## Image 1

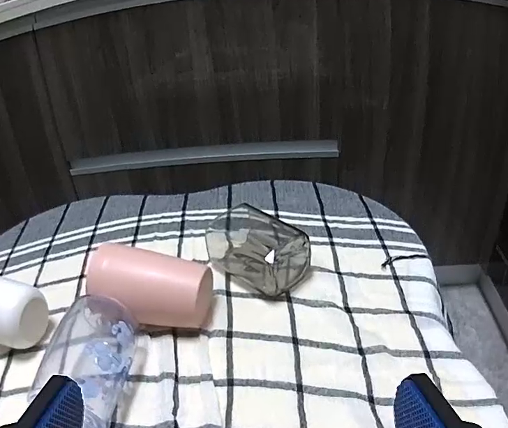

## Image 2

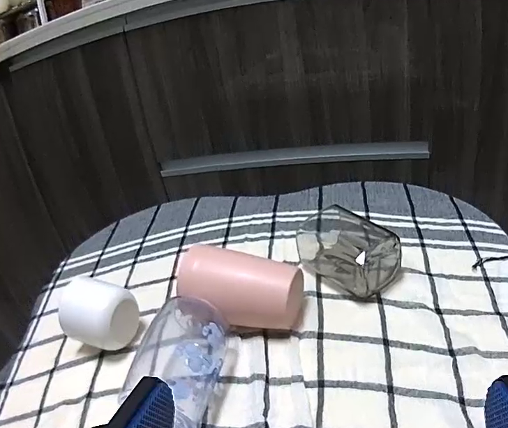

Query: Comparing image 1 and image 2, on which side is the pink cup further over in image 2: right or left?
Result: Right.
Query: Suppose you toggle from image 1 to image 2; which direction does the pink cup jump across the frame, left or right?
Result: Right.
